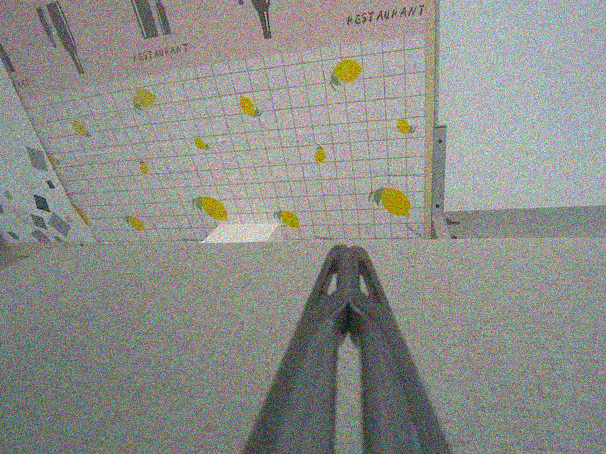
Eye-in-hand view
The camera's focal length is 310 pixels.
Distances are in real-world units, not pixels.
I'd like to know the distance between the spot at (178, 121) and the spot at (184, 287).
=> 717 mm
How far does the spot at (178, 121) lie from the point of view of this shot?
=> 947 mm
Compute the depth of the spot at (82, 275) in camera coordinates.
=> 469 mm
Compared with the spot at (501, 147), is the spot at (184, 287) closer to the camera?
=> yes
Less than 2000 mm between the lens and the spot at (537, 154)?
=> yes
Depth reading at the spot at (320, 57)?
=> 761 mm
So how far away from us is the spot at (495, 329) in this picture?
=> 241 mm
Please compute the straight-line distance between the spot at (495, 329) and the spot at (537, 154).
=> 893 mm
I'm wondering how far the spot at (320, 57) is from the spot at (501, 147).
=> 607 mm
